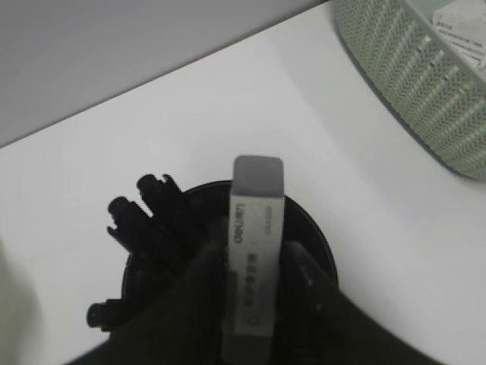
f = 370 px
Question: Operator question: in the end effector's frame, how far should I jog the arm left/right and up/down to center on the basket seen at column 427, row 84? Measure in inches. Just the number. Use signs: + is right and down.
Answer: (4.2, -1.7)

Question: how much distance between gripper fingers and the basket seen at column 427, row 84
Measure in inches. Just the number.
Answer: 6.7

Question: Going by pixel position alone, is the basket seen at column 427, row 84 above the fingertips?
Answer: yes

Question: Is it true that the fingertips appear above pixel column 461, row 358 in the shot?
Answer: yes

